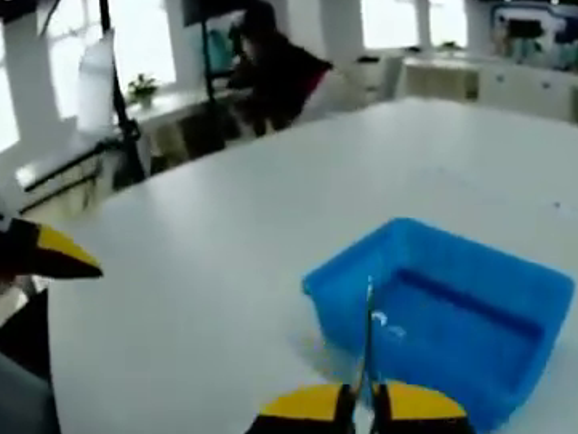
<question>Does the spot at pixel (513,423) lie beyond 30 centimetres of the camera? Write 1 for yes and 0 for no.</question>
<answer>0</answer>
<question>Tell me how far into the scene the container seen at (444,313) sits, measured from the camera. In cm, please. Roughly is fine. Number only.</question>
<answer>25</answer>
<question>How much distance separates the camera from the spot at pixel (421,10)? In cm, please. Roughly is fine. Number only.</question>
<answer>463</answer>
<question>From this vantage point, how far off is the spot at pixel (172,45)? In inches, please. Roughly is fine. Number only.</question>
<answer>149</answer>
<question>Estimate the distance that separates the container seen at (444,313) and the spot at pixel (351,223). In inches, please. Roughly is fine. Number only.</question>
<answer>7</answer>
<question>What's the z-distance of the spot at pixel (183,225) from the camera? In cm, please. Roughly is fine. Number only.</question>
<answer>49</answer>
